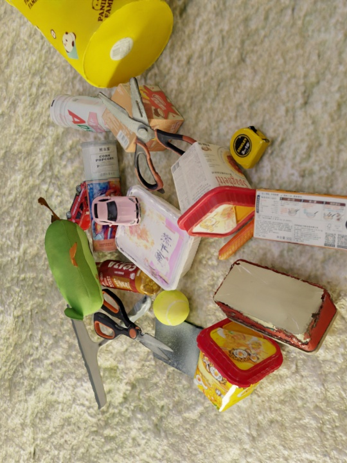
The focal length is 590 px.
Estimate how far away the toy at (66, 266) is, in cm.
115.2
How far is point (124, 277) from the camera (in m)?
1.125
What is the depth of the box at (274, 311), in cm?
87.2
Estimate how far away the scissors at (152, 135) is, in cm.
97.8
